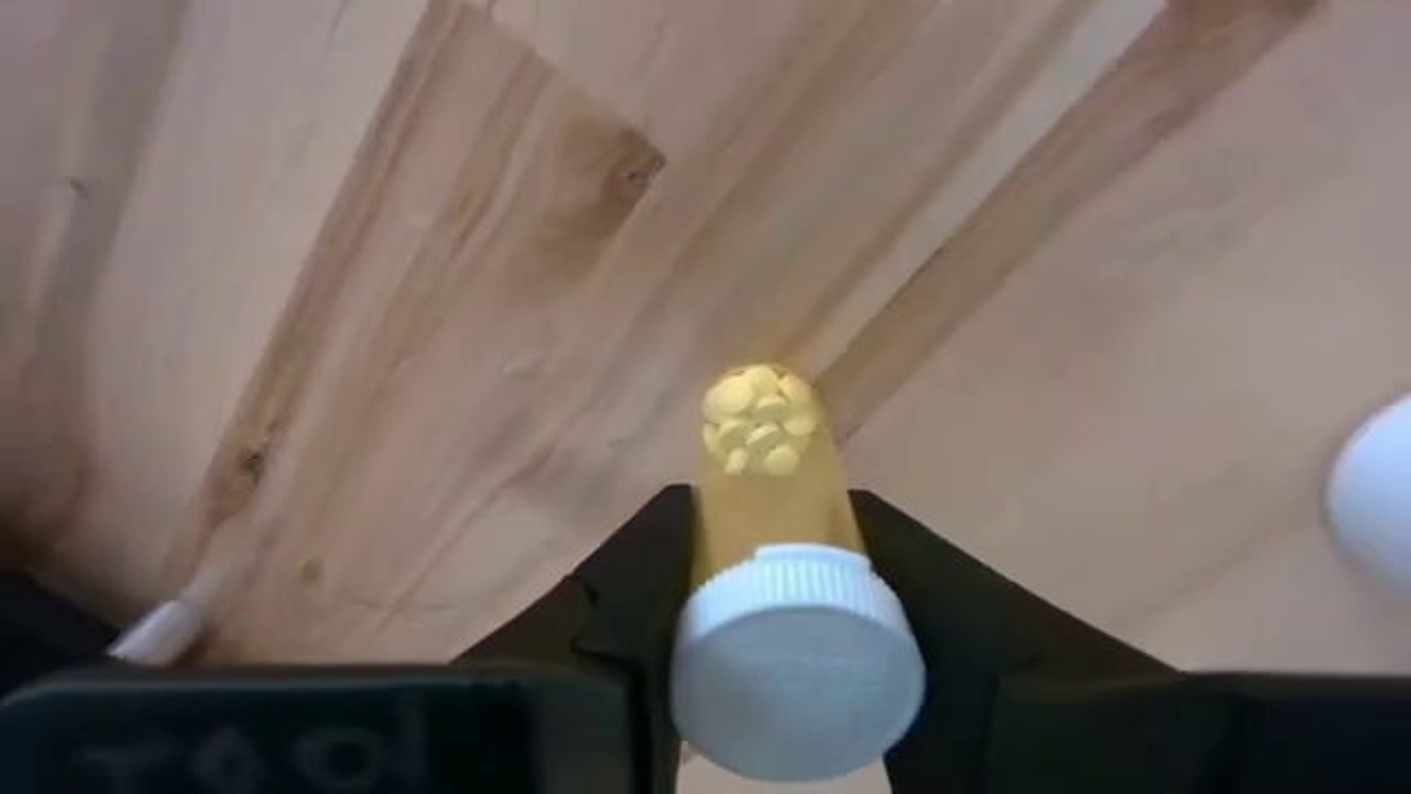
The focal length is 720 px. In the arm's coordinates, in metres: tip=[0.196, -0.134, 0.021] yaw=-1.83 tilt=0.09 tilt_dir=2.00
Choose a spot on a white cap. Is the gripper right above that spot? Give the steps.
White cap: pixel (796, 660)
Spot straight below the gripper: (777, 528)
Gap right in the picture ≈ 0.001 m
Gap up in the picture ≈ 0.009 m, ignoring height (the point only appears below the landing spot because of the viewpoint)
Picture right, in the arm's axes = (cos(yaw), sin(yaw)) = (cos(-1.83), sin(-1.83)) = (-0.256, -0.967)
Picture up, in the arm's axes = (-sin(yaw), cos(yaw)) = (0.967, -0.256)
Move = gap right × picture right + gap up × picture up = 0.001 × (-0.256, -0.967) + 0.009 × (0.967, -0.256) = (0.008, -0.003) m
Goal = tip + move = (0.196, -0.134) + (0.008, -0.003) = (0.204, -0.137) m
Length of the move = √(0.008² + (-0.003)²) = 0.009 m
Lined up (within 0.02 m)? 0.009 < 0.02, so yes
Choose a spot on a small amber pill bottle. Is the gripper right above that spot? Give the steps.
Small amber pill bottle: pixel (770, 477)
Spot straight below the gripper: (777, 528)
Gap right in the picture ≈ -0.001 m
Gap up in the picture ≈ 0.013 m
Picture right, in the arm's axes = (cos(yaw), sin(yaw)) = (cos(-1.83), sin(-1.83)) = (-0.256, -0.967)
Picture up, in the arm's axes = (-sin(yaw), cos(yaw)) = (0.967, -0.256)
Move = gap right × picture right + gap up × picture up = -0.001 × (-0.256, -0.967) + 0.013 × (0.967, -0.256) = (0.013, -0.002) m
Goal = tip + move = (0.196, -0.134) + (0.013, -0.002) = (0.209, -0.136) m
Length of the move = √(0.013² + (-0.002)²) = 0.013 m
Lined up (within 0.02 m)? 0.013 < 0.02, so yes
